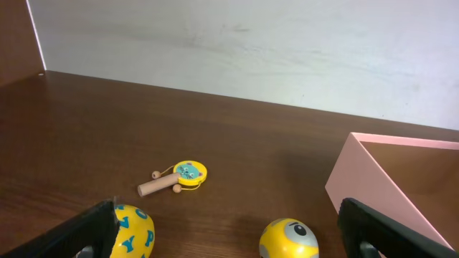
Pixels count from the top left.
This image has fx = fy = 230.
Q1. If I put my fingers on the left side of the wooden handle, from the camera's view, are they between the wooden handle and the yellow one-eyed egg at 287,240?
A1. No

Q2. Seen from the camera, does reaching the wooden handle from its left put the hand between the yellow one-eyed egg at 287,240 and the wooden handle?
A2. No

